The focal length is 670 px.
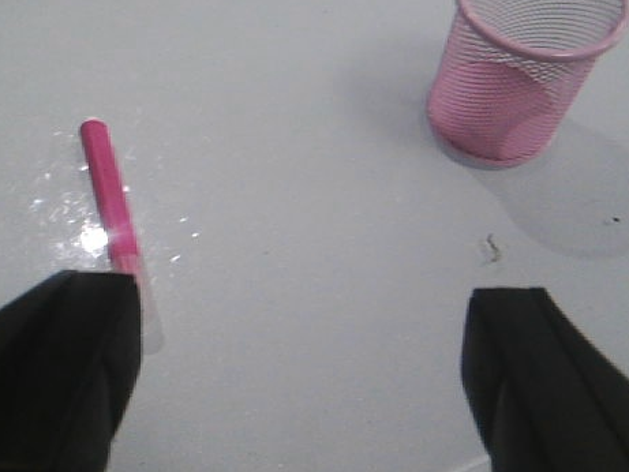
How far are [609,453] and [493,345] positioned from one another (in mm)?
24

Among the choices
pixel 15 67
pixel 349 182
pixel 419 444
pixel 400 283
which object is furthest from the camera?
pixel 15 67

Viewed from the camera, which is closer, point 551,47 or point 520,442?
point 520,442

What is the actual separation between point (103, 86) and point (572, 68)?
27.9 centimetres

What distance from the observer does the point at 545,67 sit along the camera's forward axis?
1.047ft

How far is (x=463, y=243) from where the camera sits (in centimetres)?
37.6

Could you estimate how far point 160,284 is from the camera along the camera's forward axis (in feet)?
1.18

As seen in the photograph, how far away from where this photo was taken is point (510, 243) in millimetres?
377

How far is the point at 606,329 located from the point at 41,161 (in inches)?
12.88

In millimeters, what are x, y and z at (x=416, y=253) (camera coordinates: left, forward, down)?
(-57, 372, 9)

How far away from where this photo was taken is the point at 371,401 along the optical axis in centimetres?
33.4

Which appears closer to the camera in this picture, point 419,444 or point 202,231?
point 419,444

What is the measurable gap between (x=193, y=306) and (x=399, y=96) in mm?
186

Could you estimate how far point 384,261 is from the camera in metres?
0.37

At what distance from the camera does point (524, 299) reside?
0.350 feet

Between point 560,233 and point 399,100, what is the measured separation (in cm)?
12.7

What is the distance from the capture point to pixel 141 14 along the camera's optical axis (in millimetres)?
453

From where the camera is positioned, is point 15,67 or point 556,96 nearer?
point 556,96

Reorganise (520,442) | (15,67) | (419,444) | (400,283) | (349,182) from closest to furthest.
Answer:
(520,442) → (419,444) → (400,283) → (349,182) → (15,67)

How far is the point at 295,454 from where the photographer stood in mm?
321

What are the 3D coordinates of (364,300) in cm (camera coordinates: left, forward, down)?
(-2.7, 35.8, 3.4)

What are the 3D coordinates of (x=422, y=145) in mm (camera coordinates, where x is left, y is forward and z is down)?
(-66, 406, -55)

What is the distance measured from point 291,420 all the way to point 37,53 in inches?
11.32
